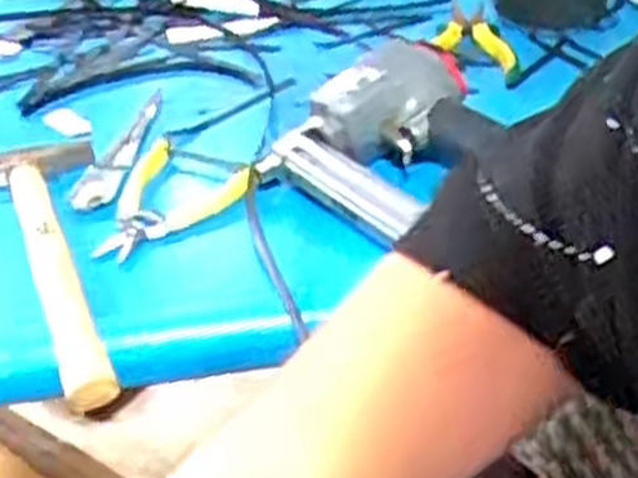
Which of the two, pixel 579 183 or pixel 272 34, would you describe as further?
pixel 272 34

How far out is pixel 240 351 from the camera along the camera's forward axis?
61.7 cm

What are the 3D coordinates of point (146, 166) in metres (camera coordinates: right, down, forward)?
(-0.126, -0.053, 0.747)

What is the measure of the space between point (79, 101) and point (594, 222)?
60.5 cm

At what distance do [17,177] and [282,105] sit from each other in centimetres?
22.5

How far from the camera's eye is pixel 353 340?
0.391 metres

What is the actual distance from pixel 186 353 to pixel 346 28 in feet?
1.451

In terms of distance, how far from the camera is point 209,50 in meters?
0.938

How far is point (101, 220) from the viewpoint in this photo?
0.679m

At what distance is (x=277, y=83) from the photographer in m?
0.857

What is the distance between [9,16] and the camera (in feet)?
3.290

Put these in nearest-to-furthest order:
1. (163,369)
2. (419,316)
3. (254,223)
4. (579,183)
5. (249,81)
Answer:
(579,183) → (419,316) → (163,369) → (254,223) → (249,81)

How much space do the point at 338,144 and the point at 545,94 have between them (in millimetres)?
224

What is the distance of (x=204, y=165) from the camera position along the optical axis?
30.18 inches

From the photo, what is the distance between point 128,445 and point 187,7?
434 millimetres

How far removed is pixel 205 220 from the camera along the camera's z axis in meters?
0.688

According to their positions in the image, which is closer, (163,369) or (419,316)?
(419,316)

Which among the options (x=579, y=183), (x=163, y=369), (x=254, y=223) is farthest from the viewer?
(x=254, y=223)

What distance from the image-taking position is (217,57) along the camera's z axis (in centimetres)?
92.6

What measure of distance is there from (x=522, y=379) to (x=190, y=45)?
632 millimetres

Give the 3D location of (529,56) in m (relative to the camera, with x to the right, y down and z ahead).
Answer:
(0.182, -0.158, 0.880)

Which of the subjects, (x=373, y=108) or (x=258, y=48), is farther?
(x=258, y=48)

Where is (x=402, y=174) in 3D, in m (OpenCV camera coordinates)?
(0.060, -0.046, 0.728)
